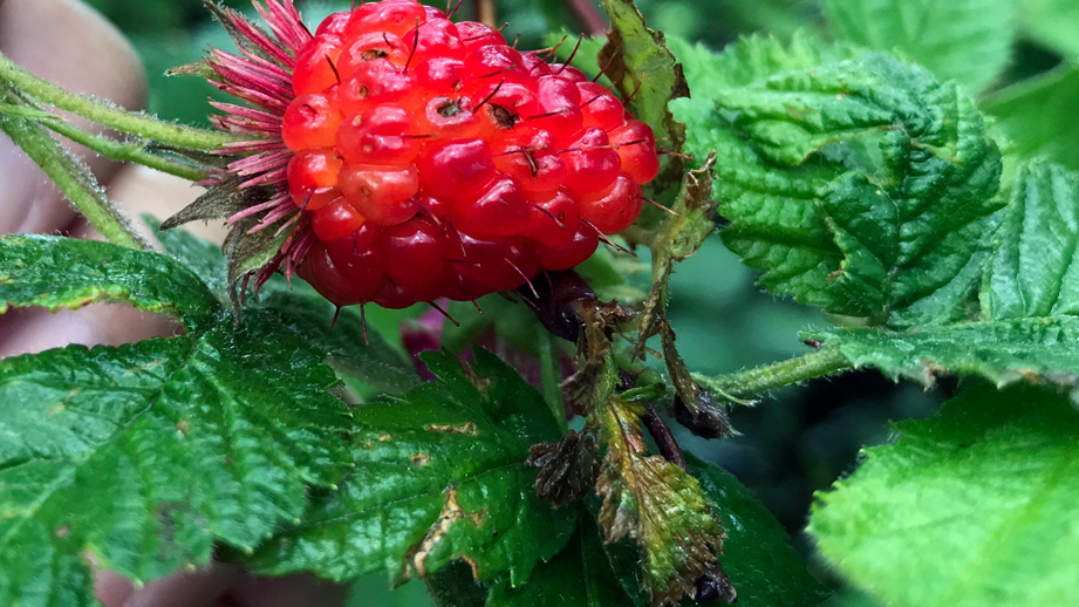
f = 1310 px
Report the depth value at the red salmonberry fruit near (422, 154). Give it in cm. Roughly is fine. Format: JSON -> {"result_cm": 8}
Between the red salmonberry fruit near (422, 154) and the green serrated leaf near (55, 502), how far is it? Give it in cm. Roughly is fine. Format: JSON -> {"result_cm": 3}
Roughly how far is the spot at (605, 602) from the spot at (390, 31) in the actual scene? Give it in cm. Roughly is fine. Format: JSON -> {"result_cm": 4}
Range to the green serrated leaf near (55, 502)? Give it in cm. Roughly is fine. Format: JSON -> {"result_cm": 7}
What is the distance between the camera and the spot at (193, 510)? Give it in cm. Roughly is fine. Format: JSON -> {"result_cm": 7}
